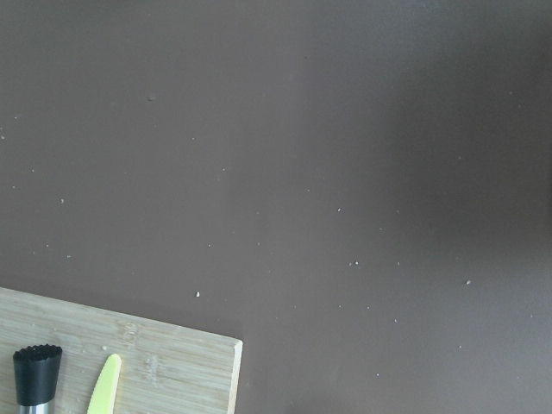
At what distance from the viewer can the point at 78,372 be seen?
30.7 cm

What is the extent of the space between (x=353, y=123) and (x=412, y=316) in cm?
14.1

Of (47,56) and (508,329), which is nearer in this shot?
(508,329)

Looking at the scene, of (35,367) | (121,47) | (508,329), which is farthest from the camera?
(121,47)

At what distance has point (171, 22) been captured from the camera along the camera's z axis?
1.039 feet

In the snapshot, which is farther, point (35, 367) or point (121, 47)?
point (121, 47)

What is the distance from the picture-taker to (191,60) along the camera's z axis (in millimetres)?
312

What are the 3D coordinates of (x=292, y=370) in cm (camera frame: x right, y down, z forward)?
(1.1, 12.0, 29.0)

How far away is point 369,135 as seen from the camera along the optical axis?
0.926 ft

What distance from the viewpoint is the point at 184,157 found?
0.312 m

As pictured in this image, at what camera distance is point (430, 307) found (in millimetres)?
271

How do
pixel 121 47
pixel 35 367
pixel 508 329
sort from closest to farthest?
pixel 508 329 < pixel 35 367 < pixel 121 47

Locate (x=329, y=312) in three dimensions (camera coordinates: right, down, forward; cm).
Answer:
(3.7, 7.7, 28.6)

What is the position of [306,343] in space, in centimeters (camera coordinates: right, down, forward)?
(2.1, 10.0, 28.9)

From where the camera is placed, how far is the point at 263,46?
11.82 inches

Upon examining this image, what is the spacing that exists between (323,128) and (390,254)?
0.102 m

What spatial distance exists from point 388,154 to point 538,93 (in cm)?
10.2

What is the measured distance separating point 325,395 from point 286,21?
0.275 m

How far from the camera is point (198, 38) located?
31.1 cm

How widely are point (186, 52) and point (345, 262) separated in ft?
0.666

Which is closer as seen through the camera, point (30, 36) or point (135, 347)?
point (135, 347)

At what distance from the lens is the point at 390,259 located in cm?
27.8

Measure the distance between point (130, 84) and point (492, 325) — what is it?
0.321 meters
